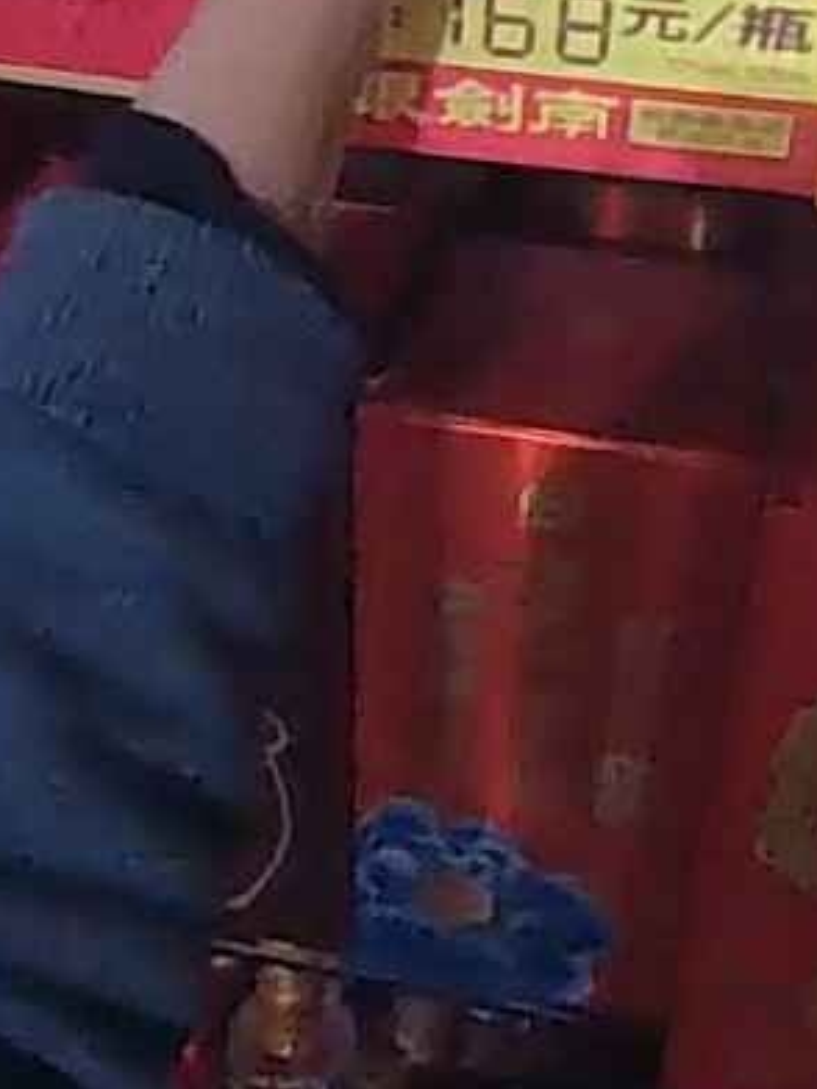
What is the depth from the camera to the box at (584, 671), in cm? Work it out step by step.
Edges: (709, 262), (604, 1007)
Real size across the view ≈ 28.5 cm
Apparent size = √((709 - 604)² + (1007 - 262)²) = 752 px
Focal length ≈ 1610 px
Depth = focal length · real size / apparent size = 1610 · 28.5 / 752 = 61.0 cm
